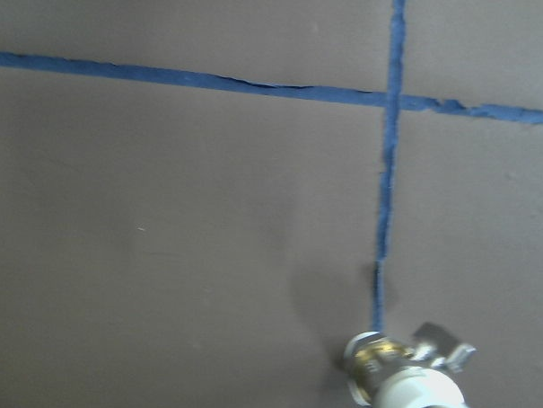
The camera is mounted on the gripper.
Is the surface at 518,190 more than 600 mm from where the picture was taken? (yes/no)
No
what depth is the surface at 272,96 at
In millimetres, please.
About 275 mm
how far is it the surface at 319,134 to the surface at 217,71
In millimetres, please.
About 79 mm
From the camera, how far is the surface at 530,22? In millimetres, please.
About 278 mm
Could you estimate how far the surface at 217,71 is from the camera? In millimetres, please.
About 275 mm
Check whether the distance from the camera to the surface at 416,48 is below 200 mm. (yes/no)
No
Give me the range from the camera to the surface at 319,134. In millimetres, please.
About 274 mm
What is the true 3D distance from the surface at 518,190 to the surface at 343,303? In millimetres, please.
About 137 mm
